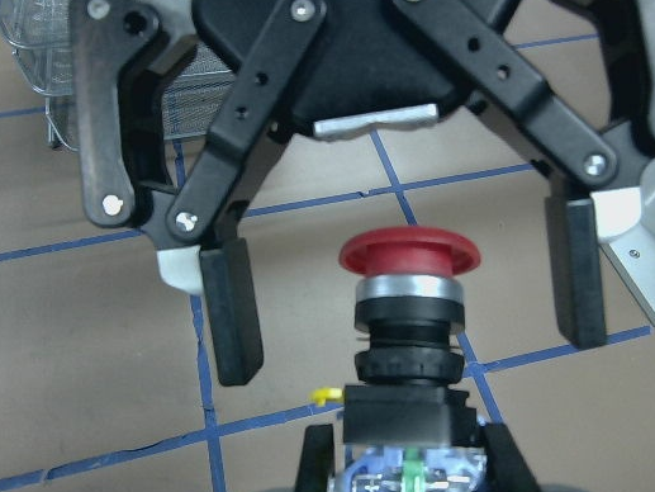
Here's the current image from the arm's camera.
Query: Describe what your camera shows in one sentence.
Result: A black robot gripper with its fingers apart is above a red push button with a black body, over a tan surface marked with a grid of blue lines.
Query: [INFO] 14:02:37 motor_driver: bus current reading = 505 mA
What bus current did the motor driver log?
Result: 505 mA
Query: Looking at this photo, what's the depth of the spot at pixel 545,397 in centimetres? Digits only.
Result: 51.4
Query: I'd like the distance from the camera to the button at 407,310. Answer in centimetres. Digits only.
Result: 14.2
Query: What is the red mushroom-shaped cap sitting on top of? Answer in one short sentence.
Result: It sits on top of a black cylindrical body with a silver ring.
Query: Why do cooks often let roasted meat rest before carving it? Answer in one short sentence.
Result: Resting helps the meat hold on to its juices when it is cut.
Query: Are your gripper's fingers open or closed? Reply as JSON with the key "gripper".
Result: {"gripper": "open"}
